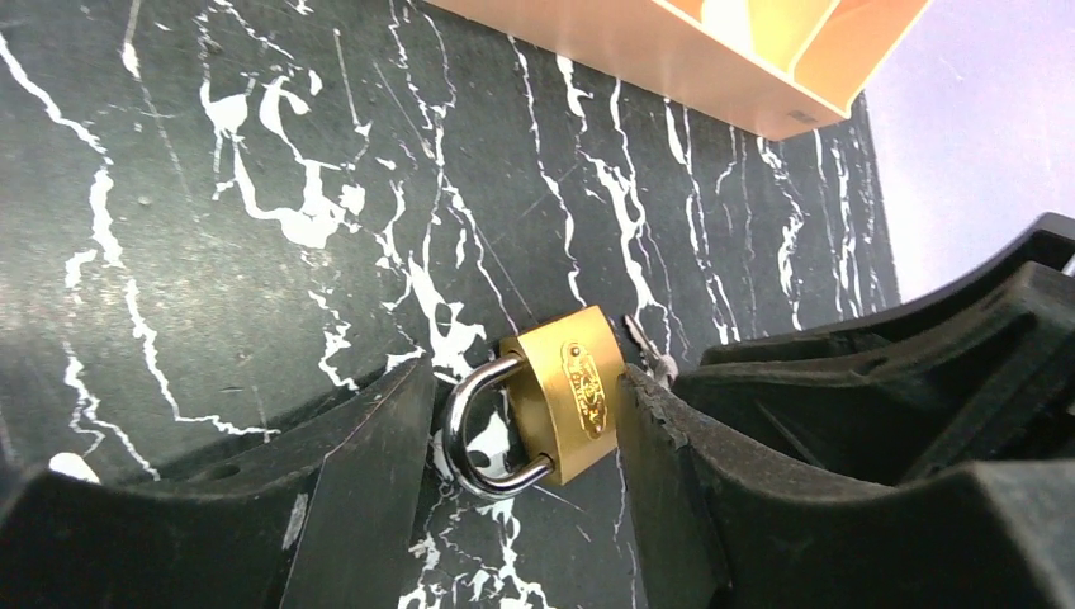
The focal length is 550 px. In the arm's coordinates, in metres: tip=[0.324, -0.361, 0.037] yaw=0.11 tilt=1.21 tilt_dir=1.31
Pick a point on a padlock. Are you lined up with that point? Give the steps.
Padlock: pixel (558, 367)
Spot straight below the gripper: (488, 376)
Offset right in the picture ≈ 0.019 m
Offset up in the picture ≈ 0.003 m
Picture right, in the arm's axes = (cos(yaw), sin(yaw)) = (cos(0.11), sin(0.11)) = (0.994, 0.110)
Picture up, in the arm's axes = (-sin(yaw), cos(yaw)) = (-0.110, 0.994)
Move = offset right · picture right + offset up · picture up = 0.019 · (0.994, 0.110) + 0.003 · (-0.110, 0.994) = (0.019, 0.005) m
Goal = tip + move = (0.324, -0.361) + (0.019, 0.005) = (0.343, -0.356) m
Distance to move = √(0.019² + 0.005²) = 0.01965 m
Lined up (within 0.02 m)? 0.01965 < 0.02, so yes
